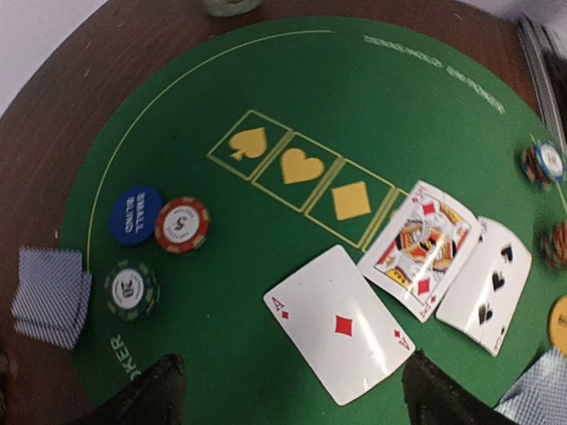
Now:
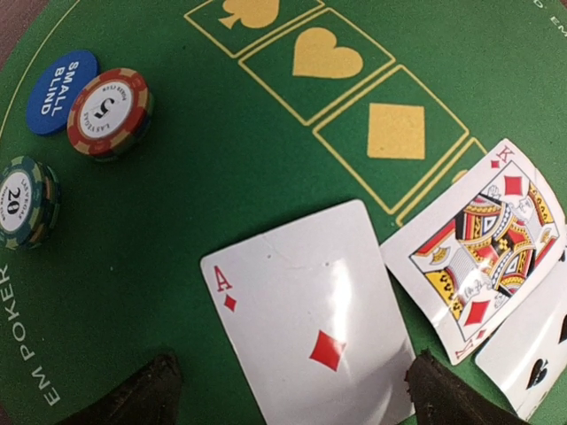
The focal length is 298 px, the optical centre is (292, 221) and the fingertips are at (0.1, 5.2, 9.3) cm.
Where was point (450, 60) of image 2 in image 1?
[376, 143]
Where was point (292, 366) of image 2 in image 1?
[326, 340]
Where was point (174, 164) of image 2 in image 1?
[232, 249]
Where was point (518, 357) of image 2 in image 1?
[469, 308]
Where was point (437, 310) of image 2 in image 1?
[399, 292]
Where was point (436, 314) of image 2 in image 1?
[401, 295]
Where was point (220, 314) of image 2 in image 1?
[280, 323]
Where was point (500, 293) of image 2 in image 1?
[435, 272]
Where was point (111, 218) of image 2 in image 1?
[200, 287]
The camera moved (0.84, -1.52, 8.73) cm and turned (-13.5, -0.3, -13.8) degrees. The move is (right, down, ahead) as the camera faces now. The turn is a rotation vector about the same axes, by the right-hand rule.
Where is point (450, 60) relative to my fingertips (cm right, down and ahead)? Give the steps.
Same point in image 1: (376, 143)
Lens distortion: too large to triangulate
Depth ≈ 11.5 cm
Right of the camera ≈ 7.6 cm
Down from the camera ≈ -7.7 cm
Offset = (right, down, depth) - fingertips = (7.6, -7.7, 11.5) - (0.1, 5.2, 9.3) = (7.5, -12.9, 2.2) cm
Would the fingertips close on that exact spot? no
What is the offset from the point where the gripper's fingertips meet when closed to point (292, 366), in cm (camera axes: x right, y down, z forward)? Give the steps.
Same point in image 1: (326, 340)
Lens distortion: significant, but it mostly cancels in the depth
Corrected for the turn = (326, 340) rotated by (13.5, 0.3, 13.8) degrees = (306, 269)
Disparity in y = 269 - 366 = -97 px
Pixels from centre = 269 - 221 = 48 px
Depth = (focal length × move down - pixels from centre × move ahead) / disparity = (298 × (-1.52) - 48 × 8.73) / (-97) = (-452.96 - 419.04) / (-97) = -872 / (-97) = 9.0 cm
Right of the camera ≈ 0.0 cm
Down from the camera ≈ 4.7 cm
Offset = (right, down, depth) - fingertips = (0.0, 4.7, 9.0) - (0.1, 5.2, 9.3) = (-0.1, -0.5, -0.3) cm
Would the fingertips close on that exact spot? yes
